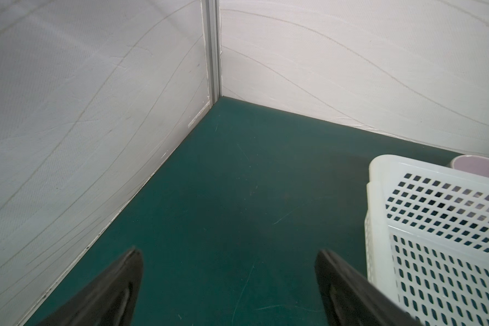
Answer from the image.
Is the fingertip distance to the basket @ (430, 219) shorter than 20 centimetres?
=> no
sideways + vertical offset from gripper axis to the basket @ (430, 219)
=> right by 28.8 centimetres and down by 10.7 centimetres
